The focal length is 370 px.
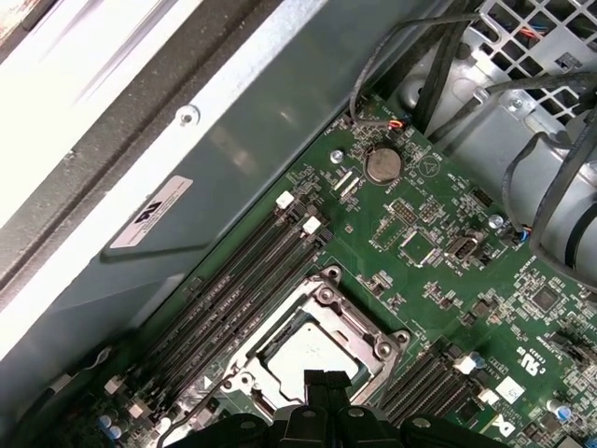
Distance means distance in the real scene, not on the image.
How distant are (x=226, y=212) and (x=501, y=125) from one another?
0.178m

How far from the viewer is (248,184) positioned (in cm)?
18.6

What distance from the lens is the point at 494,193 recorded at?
0.750 feet

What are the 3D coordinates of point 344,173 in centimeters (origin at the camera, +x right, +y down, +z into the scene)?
(2.8, -3.3, 22.1)

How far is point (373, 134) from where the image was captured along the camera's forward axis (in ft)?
0.722

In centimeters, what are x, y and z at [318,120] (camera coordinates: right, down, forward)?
(1.1, -6.0, 20.4)

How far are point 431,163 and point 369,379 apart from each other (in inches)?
5.20

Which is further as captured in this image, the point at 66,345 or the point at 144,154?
the point at 66,345

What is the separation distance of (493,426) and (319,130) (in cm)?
20.2

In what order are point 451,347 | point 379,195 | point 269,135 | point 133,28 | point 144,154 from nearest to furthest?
1. point 144,154
2. point 269,135
3. point 451,347
4. point 379,195
5. point 133,28

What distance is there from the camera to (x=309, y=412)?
10.5 cm

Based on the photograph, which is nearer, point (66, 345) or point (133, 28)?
point (66, 345)

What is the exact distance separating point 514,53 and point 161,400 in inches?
11.27

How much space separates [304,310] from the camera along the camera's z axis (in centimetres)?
21.5

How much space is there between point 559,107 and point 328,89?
0.461ft

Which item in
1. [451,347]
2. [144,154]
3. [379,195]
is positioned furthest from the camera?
[379,195]

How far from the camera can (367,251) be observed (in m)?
0.220

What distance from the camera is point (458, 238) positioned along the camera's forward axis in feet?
0.708

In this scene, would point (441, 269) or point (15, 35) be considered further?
point (15, 35)

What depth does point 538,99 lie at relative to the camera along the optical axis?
21.6 centimetres

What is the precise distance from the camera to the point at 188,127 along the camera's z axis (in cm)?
7.6

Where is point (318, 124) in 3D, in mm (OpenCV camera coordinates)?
(11, -60, 212)

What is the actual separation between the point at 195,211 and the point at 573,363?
0.228 meters
